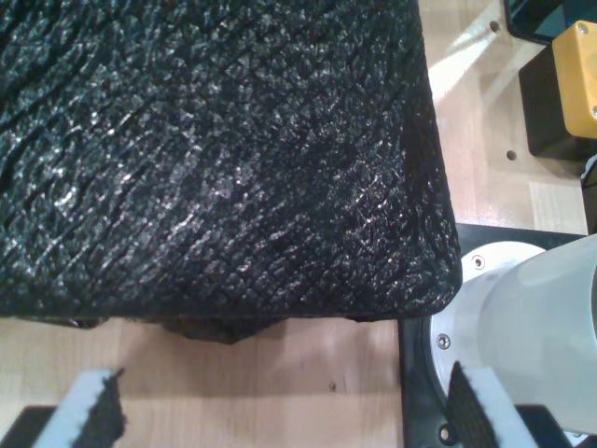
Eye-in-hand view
- In this picture, how far from the camera is the yellow box located at x=576, y=80?
Options: 347 millimeters | 96 millimeters | 50 millimeters | 182 millimeters
- 347 millimeters
- In this picture, how far from the camera is the spot at x=556, y=70?
Options: 170 millimeters | 364 millimeters | 781 millimeters
- 364 millimeters
- In this picture, how far from the camera is the spot at x=72, y=122?
Options: 398 millimeters | 107 millimeters | 206 millimeters | 770 millimeters
- 206 millimeters
- In this picture, how far from the camera is the spot at x=344, y=349?
Options: 856 millimeters | 519 millimeters | 1412 millimeters | 315 millimeters
- 315 millimeters
- In this picture, how far from the camera is the spot at x=559, y=89?
Options: 246 millimeters | 362 millimeters
- 362 millimeters
